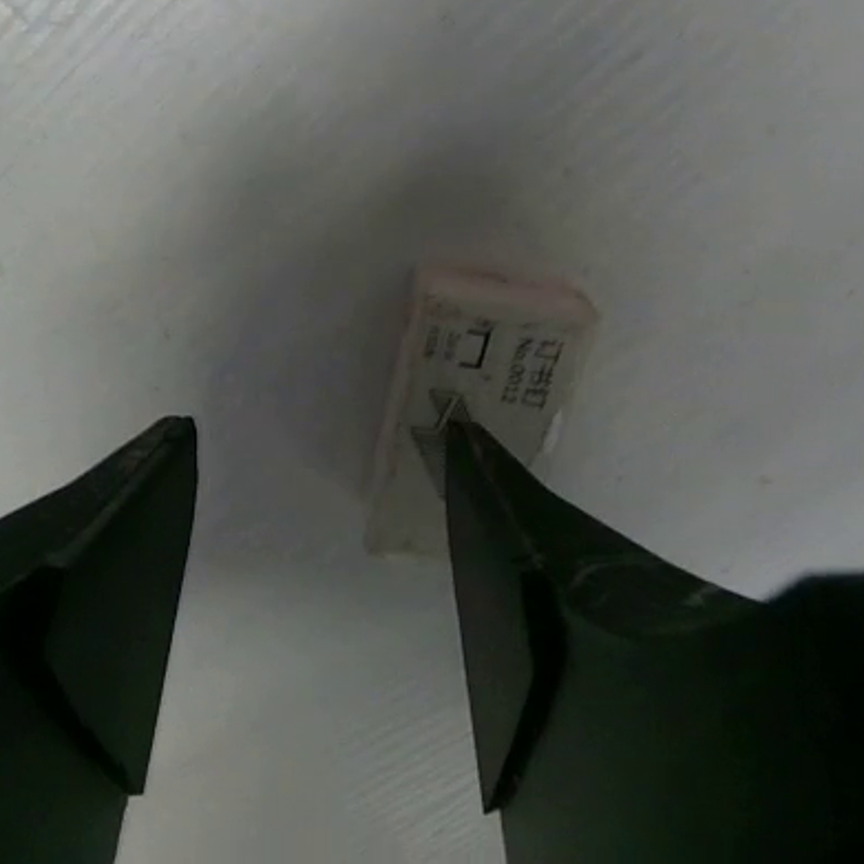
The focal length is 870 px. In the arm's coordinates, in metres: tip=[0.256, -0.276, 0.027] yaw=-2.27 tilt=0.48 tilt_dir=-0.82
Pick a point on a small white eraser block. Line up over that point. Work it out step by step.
Small white eraser block: at (496, 345)
Spot straight below the gripper: (317, 398)
Offset right in the image ≈ 0.030 m
Offset up in the image ≈ 0.017 m
Image right, in the arm's axes = (cos(yaw), sin(yaw)) = (cos(-2.27), sin(-2.27)) = (-0.644, -0.765)
Image up, in the arm's axes = (-sin(yaw), cos(yaw)) = (0.765, -0.644)
Move = offset right * image right + offset up * image up = 0.030 * (-0.644, -0.765) + 0.017 * (0.765, -0.644) = (-0.006, -0.034) m
Target = tip + move = (0.256, -0.276) + (-0.006, -0.034) = (0.250, -0.310) m
Distance to move = sqrt((-0.006)^2 + (-0.034)^2) = 0.035 m
Lined up to begin with (within 0.02 m)? 0.035 >= 0.02, so no
